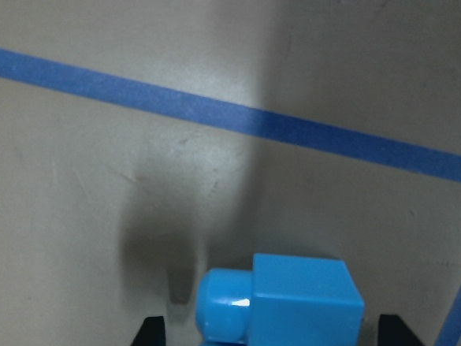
Q: left/right + up/down from the gripper axis to the blue block at (x=288, y=314)
[millimeters] Return JSON. Use signs: + is right and down.
A: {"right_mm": 2, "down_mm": -19}
Q: Give me the range from the camera to the blue block at (x=288, y=314). [millimeters] Return JSON.
A: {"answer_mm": 125}
